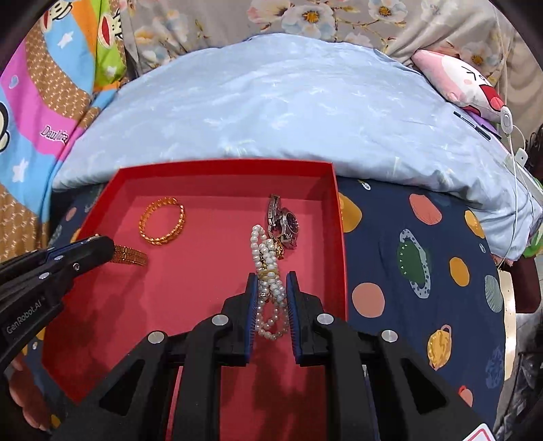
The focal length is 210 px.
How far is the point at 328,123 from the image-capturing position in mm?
246

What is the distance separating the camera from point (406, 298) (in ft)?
0.48

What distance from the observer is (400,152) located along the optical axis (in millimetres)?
210

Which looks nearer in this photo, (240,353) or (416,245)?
(240,353)

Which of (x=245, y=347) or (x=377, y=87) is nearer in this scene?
(x=245, y=347)

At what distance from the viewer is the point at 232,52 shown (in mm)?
595

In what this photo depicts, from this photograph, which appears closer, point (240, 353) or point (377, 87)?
point (240, 353)

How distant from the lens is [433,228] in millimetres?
184

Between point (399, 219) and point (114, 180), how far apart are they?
32.1 cm

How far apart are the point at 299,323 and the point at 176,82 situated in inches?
24.17

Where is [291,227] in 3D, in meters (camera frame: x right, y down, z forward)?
(0.016, -0.001, 0.178)

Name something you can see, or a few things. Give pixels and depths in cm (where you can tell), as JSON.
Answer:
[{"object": "pearl bracelet", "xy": [268, 271]}, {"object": "dark planet-print sheet", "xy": [407, 271], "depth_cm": 16.1}]

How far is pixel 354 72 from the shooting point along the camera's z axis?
1.459 feet

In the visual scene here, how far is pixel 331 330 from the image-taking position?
7.2 centimetres

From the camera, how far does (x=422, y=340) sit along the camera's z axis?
0.12 m

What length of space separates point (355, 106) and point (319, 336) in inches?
13.49

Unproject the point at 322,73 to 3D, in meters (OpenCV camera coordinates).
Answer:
(0.123, -0.381, 0.405)

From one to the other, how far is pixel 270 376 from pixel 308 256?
0.335 ft
